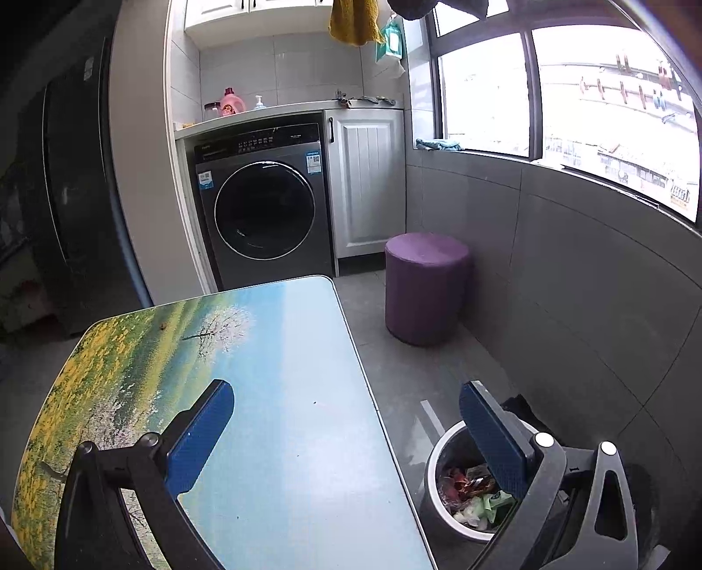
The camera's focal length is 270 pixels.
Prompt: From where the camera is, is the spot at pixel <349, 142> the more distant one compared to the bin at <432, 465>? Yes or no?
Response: Yes

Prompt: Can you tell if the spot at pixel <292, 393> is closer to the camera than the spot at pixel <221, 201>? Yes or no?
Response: Yes

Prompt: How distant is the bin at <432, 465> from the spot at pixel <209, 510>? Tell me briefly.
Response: Approximately 339mm.

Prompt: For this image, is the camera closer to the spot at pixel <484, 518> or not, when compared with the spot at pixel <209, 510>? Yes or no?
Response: No

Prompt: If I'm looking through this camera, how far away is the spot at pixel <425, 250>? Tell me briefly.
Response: About 889mm from the camera.

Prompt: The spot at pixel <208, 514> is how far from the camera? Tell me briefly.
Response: Roughly 156mm.

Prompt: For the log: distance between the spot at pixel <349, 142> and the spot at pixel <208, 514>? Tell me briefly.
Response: Roughly 1360mm in a straight line.

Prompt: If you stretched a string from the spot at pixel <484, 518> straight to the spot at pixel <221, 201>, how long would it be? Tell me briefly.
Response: Somewhere around 1440mm.

